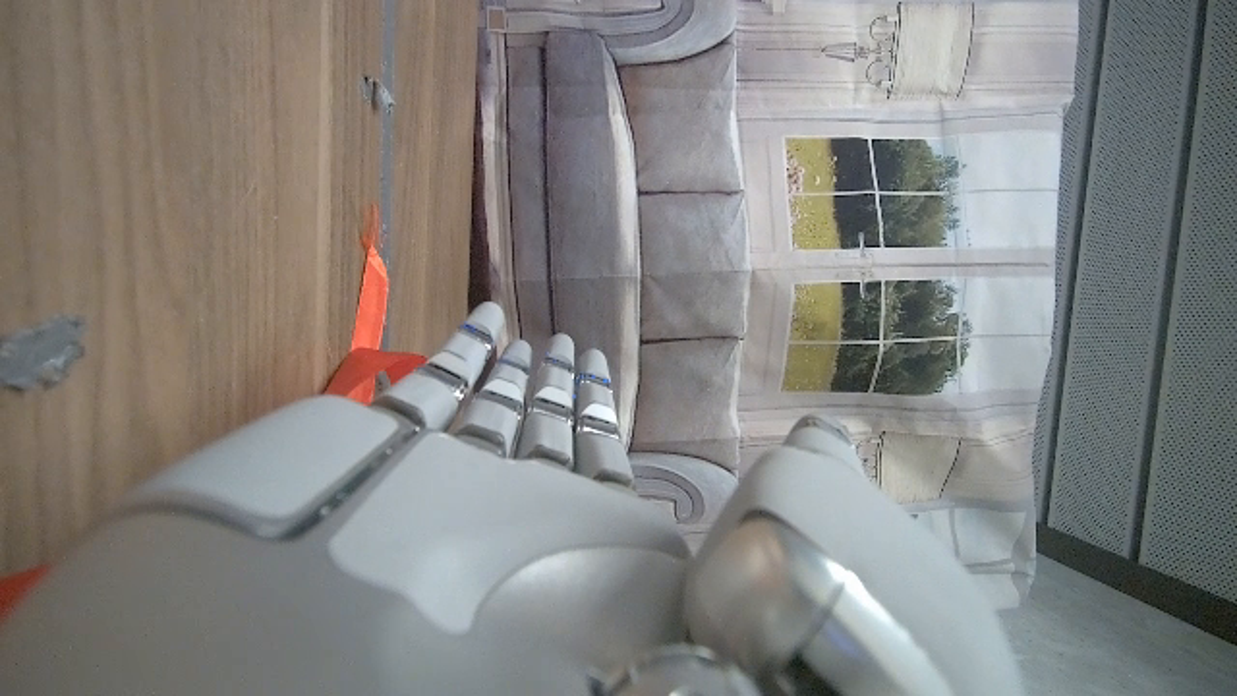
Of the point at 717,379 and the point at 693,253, the point at 717,379 is higher.
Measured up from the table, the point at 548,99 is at 10 centimeters.
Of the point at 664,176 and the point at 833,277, the point at 833,277 is higher.
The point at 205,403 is 0 centimeters above the table.
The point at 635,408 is 24 centimeters above the table.
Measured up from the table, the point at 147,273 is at 0 centimeters.
